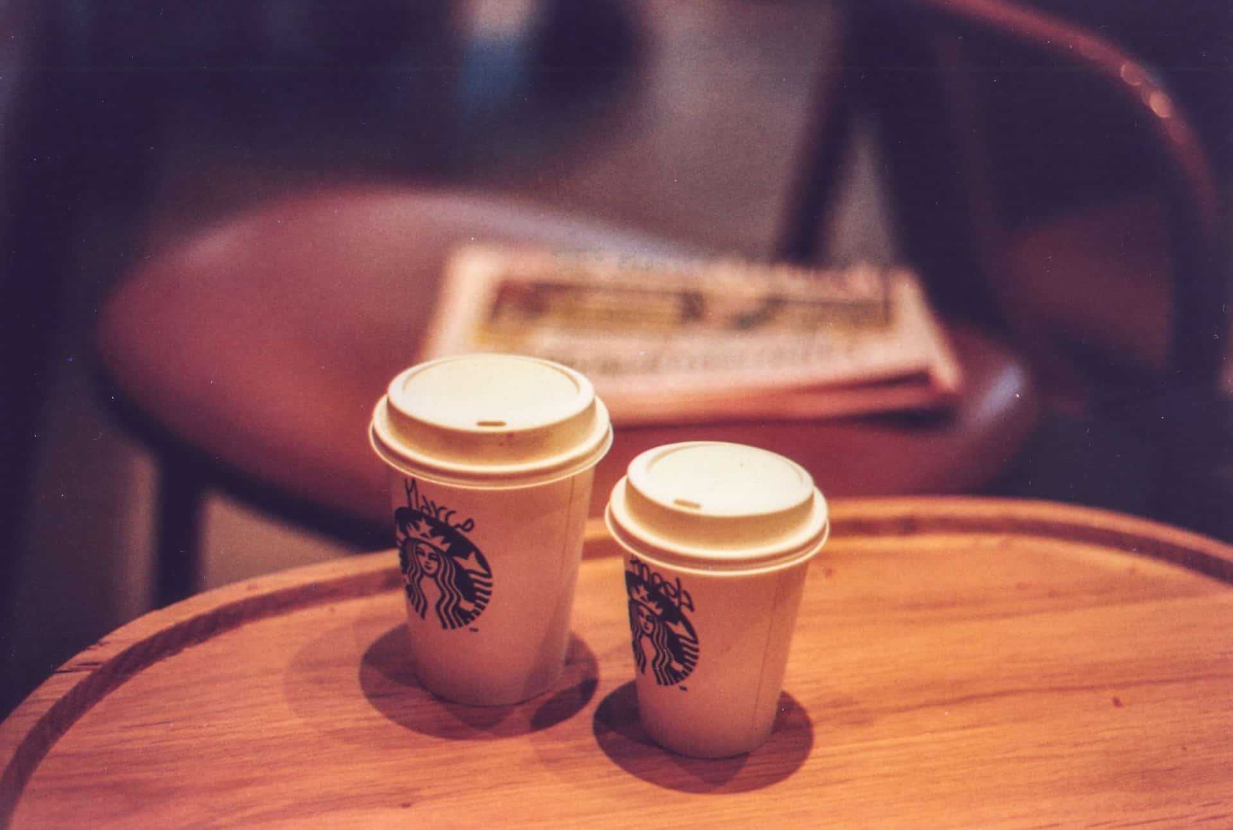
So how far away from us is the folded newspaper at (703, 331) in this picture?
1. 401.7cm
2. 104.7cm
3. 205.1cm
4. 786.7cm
2.

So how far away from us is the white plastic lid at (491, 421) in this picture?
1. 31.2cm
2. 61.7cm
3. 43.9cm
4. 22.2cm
2.

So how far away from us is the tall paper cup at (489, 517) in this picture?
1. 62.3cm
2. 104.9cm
1.

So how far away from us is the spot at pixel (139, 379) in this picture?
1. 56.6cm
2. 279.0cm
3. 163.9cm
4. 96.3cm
4.

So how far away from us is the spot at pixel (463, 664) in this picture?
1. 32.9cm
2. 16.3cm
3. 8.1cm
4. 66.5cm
4.

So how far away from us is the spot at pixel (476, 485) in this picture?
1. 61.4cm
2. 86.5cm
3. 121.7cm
1.

